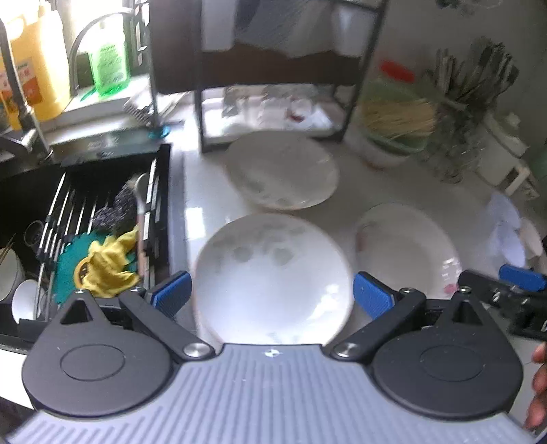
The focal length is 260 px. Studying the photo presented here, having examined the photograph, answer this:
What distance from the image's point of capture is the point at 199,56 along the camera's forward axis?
11.86 inches

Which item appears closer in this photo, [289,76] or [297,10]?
[297,10]

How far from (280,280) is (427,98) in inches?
22.55

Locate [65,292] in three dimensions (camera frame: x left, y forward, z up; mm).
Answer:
(357, 319, -131)

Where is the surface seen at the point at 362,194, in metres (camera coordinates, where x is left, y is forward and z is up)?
(-0.160, 0.438, 0.038)

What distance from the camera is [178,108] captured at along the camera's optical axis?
20.84 inches

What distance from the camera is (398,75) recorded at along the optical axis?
0.49 meters

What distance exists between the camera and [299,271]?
1.080ft

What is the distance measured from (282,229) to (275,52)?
277mm

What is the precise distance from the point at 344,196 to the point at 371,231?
86 mm

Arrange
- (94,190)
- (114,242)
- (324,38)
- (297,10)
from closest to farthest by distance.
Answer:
(297,10) → (324,38) → (114,242) → (94,190)

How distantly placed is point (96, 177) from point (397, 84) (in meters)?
0.70

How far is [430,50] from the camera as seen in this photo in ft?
1.63

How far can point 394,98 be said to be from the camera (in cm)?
42.5

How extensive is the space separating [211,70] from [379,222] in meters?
0.36

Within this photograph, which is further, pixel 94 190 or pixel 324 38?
pixel 94 190

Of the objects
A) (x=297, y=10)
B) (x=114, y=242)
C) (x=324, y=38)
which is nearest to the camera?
(x=297, y=10)

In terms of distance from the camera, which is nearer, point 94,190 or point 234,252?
point 234,252

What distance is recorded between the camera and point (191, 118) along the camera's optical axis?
510 mm

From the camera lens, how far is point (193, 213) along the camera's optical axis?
36.7 cm

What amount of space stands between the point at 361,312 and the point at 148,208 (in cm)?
35.1

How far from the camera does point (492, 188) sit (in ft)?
1.81

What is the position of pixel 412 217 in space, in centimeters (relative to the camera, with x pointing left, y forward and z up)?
(-23.0, 38.0, -0.2)
